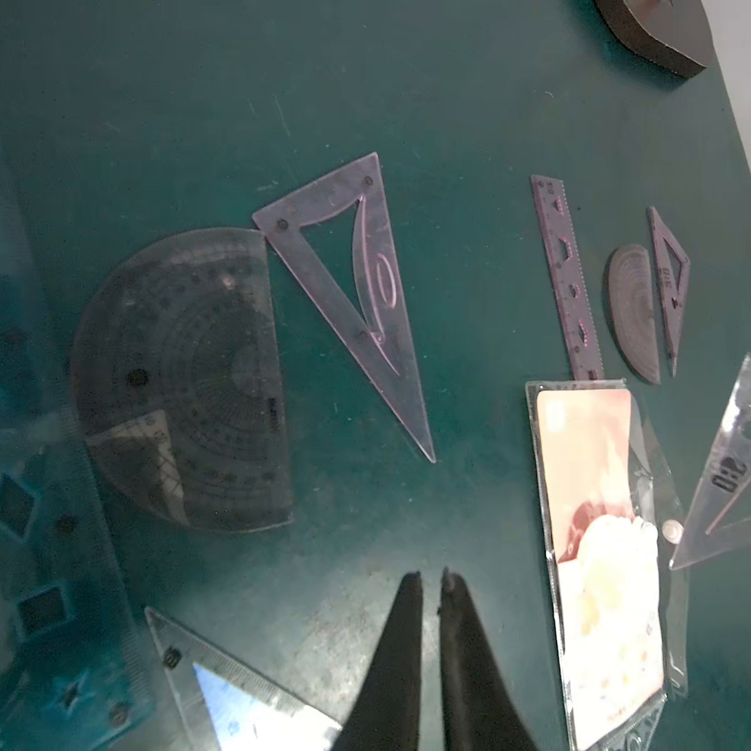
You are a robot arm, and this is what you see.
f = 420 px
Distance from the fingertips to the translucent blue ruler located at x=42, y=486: 10.5 centimeters.
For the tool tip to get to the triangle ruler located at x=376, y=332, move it 2.5 centimeters to the left, 2.1 centimeters up and 9.8 centimeters forward.
